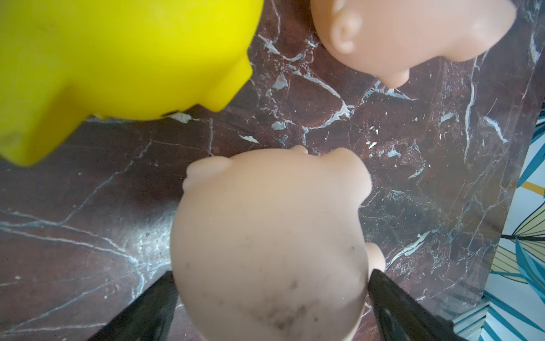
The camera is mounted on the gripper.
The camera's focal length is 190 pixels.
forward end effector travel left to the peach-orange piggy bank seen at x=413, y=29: 5.7 cm
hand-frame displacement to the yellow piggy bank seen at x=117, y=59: 3.9 cm left / 9.0 cm up / 0.8 cm back
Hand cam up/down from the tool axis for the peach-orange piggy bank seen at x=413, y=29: up
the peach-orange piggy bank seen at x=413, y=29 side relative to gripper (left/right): right
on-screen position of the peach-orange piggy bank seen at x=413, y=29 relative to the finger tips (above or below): above
